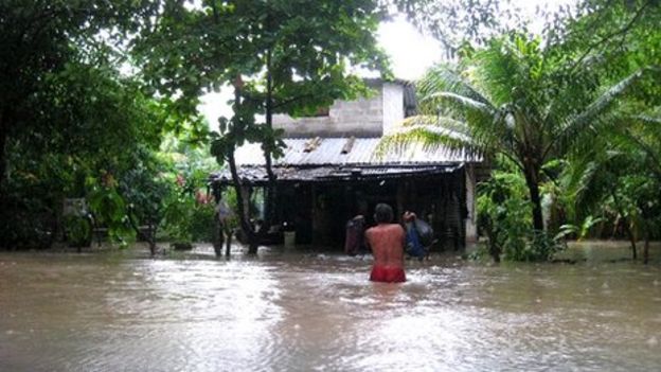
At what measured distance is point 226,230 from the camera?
16219mm

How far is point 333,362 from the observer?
4.87 meters

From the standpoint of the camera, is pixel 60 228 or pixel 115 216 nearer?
pixel 115 216

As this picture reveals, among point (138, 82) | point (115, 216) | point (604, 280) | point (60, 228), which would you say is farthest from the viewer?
point (60, 228)

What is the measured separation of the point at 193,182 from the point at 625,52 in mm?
19635

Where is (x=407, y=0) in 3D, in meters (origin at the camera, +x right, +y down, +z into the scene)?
(0.87, -2.11, 8.01)

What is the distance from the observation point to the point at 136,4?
12859mm

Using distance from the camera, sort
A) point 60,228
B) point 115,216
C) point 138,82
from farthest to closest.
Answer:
1. point 60,228
2. point 115,216
3. point 138,82

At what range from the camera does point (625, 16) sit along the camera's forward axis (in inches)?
326

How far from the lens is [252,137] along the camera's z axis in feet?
49.2

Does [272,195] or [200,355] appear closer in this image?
[200,355]

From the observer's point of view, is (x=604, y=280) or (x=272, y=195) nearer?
(x=604, y=280)

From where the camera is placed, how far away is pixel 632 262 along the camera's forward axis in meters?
14.8

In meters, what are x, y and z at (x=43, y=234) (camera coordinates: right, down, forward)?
(-7.74, 1.32, 19.05)

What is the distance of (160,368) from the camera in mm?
4723

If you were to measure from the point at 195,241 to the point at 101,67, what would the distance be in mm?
10305

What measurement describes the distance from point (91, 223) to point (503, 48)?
11.4m

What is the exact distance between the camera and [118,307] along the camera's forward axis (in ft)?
25.0

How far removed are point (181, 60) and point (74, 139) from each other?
6.47 m

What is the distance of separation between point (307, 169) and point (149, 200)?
309 inches

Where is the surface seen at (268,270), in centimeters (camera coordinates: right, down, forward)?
(-112, 153, 1270)

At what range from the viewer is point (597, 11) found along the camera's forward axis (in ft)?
25.0

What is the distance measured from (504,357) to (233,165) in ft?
38.3
